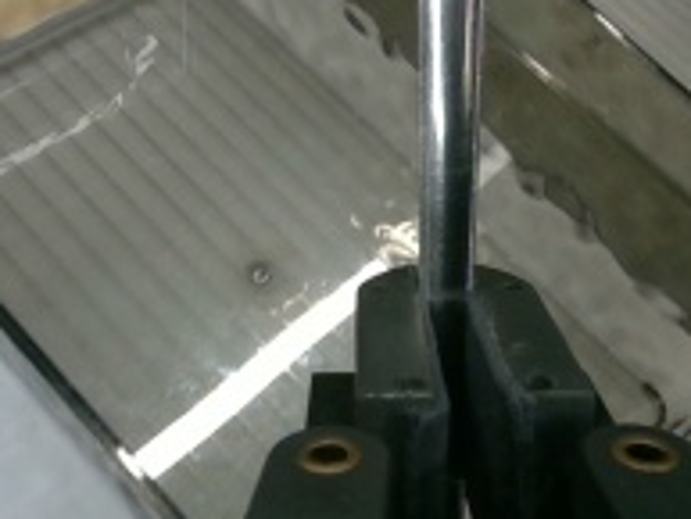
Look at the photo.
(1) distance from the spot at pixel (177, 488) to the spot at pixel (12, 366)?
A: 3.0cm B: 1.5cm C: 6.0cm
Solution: C
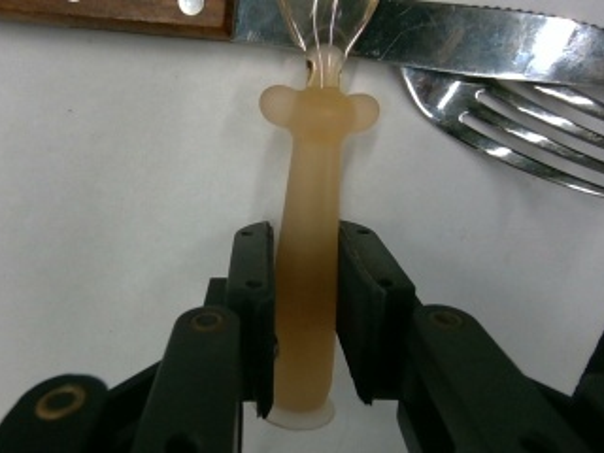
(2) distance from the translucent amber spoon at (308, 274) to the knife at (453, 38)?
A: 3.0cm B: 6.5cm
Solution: B
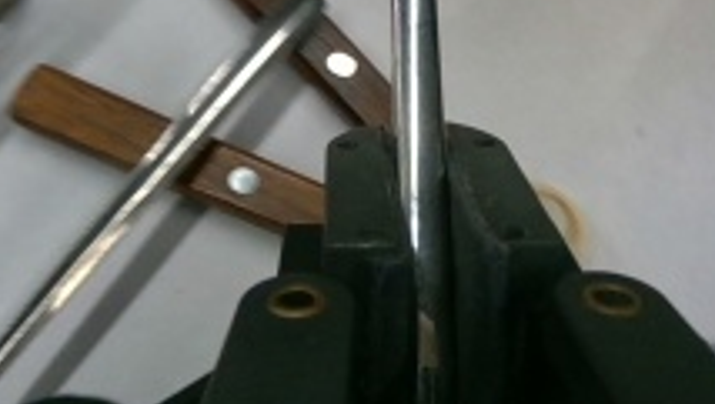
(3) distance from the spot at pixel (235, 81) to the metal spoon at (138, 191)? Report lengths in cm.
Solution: 3.4cm.
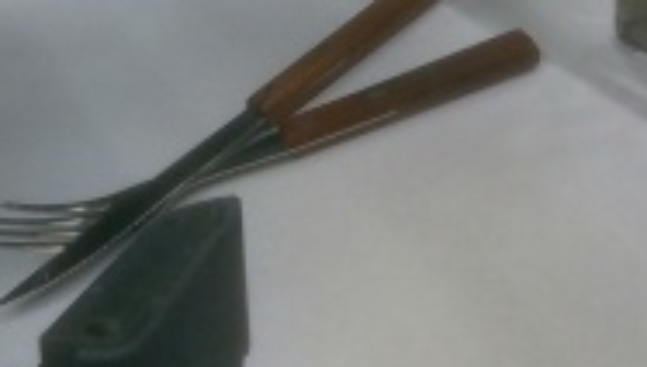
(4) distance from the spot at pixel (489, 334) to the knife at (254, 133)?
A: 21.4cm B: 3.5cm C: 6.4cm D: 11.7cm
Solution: D
